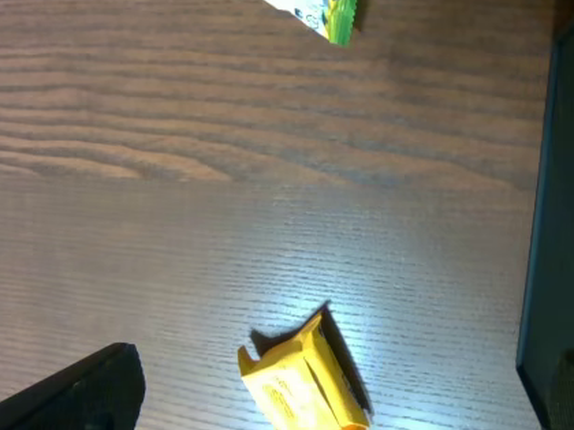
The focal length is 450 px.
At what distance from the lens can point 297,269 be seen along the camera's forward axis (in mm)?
267

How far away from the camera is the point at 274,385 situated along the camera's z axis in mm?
249

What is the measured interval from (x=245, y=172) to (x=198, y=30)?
0.087 meters

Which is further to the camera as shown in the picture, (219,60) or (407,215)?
(219,60)

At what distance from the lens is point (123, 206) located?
0.296 meters

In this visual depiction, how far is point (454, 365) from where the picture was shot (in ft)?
0.810

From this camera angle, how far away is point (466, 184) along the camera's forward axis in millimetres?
233

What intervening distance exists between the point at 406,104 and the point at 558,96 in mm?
77

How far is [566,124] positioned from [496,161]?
1.66 inches

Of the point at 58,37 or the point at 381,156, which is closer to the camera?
the point at 381,156

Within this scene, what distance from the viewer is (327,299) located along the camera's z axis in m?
0.264

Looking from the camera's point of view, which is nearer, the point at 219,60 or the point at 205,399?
the point at 219,60

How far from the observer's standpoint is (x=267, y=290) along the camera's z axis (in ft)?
0.901

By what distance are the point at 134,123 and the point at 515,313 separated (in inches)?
9.93

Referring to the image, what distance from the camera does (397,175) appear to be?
0.243 m

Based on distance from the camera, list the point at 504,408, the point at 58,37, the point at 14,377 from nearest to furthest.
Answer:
the point at 504,408
the point at 58,37
the point at 14,377

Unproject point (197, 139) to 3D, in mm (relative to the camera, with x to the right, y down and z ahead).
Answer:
(-53, -45, 275)

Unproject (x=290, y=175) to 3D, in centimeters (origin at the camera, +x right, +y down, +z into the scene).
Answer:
(0.3, -2.3, 26.1)

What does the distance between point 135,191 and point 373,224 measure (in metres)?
0.151

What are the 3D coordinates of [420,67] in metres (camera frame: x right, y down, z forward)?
(0.072, -0.080, 0.232)

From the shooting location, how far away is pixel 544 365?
0.634ft

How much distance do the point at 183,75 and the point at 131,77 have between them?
1.36 inches

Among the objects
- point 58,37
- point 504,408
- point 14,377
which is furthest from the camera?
point 14,377
